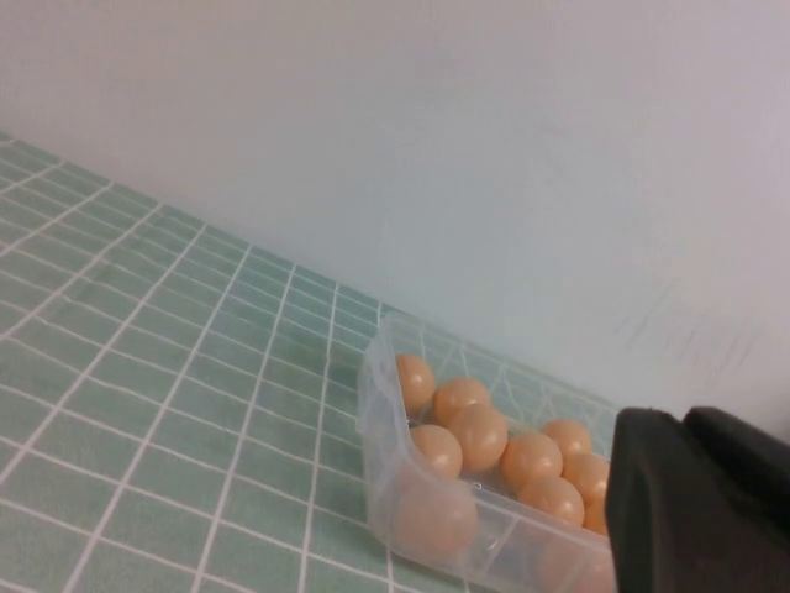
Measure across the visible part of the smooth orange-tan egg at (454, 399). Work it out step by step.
Physical span ≈ 4.2 cm
Endpoints: (433, 410), (483, 385)
Span in the image = √((483 − 433)² + (410 − 385)²) = 56 px
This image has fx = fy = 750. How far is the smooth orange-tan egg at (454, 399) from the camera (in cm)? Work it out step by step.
Distance from the camera = focal length × physical span / span in the image = 750 × 4.2 / 56 = 56.2 cm
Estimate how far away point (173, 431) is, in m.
0.421
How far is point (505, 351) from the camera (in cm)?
82.2
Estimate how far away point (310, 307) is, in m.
0.690
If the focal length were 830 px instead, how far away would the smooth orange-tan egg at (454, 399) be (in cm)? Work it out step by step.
Distance from the camera = focal length × physical span / span in the image = 830 × 4.2 / 56 = 62.2 cm
